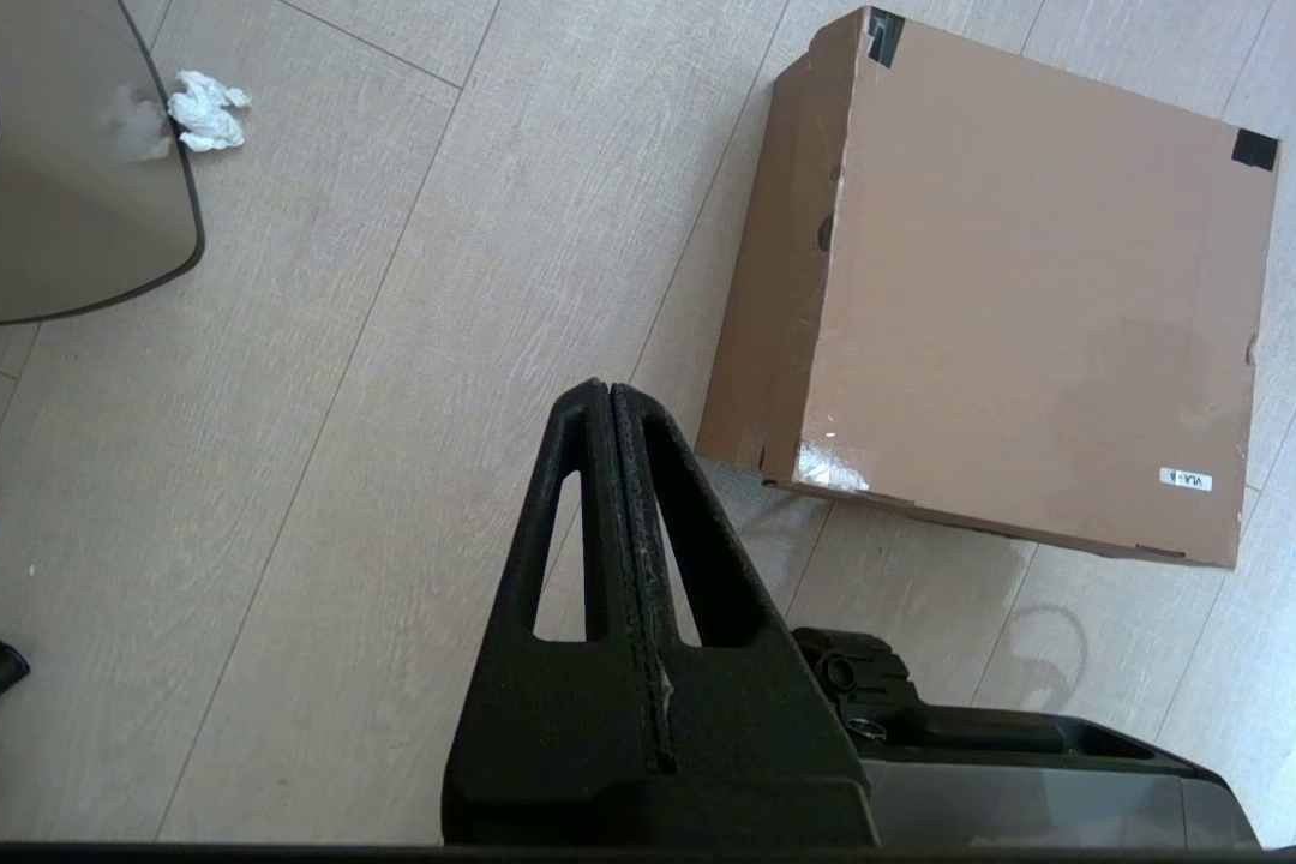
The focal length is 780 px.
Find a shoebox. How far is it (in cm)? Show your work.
Position in the image: (1020, 301)
Opposite edges: (743, 229), (1254, 343)
Size in pixels = √((1254 - 743)² + (343 - 229)²) = 524 px
Physical size ≈ 35.2 cm
Distance from the camera = focal length · physical size / size in pixels = 780 · 35.2 / 524 = 52.4 cm
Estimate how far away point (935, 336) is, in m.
0.487
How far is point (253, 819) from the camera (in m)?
0.592
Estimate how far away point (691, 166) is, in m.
0.593
